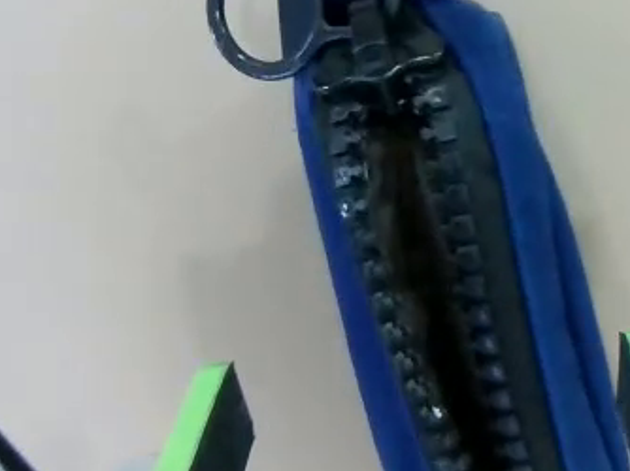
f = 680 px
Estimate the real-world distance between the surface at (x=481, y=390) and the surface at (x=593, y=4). 15.3 cm
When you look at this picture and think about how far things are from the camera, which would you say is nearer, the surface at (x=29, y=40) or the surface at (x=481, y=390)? the surface at (x=481, y=390)
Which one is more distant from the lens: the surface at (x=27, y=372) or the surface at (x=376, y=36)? the surface at (x=27, y=372)
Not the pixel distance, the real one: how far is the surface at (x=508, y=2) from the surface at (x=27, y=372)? 26.7 cm
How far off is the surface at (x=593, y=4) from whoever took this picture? 22.9 cm
